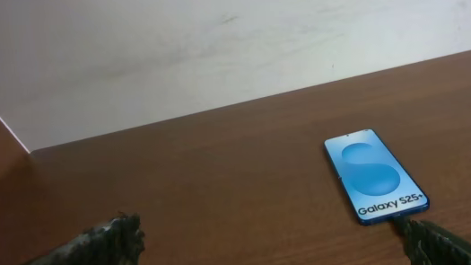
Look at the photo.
side offset the phone at (385, 195): right by 113 millimeters
gripper advance to level with the phone at (385, 195): 177 millimeters
